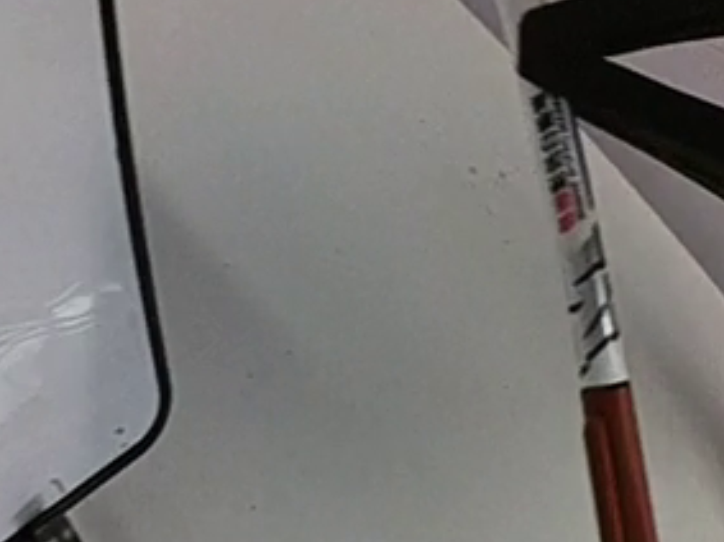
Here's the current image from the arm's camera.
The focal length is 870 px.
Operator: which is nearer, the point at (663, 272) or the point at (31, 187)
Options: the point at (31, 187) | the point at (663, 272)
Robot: the point at (31, 187)
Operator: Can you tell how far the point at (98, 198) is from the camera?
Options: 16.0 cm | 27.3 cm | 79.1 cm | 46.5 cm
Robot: 27.3 cm
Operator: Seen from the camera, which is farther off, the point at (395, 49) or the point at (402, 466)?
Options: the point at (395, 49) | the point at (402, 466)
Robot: the point at (395, 49)
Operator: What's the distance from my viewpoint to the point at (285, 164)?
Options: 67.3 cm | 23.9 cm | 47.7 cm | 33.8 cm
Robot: 47.7 cm
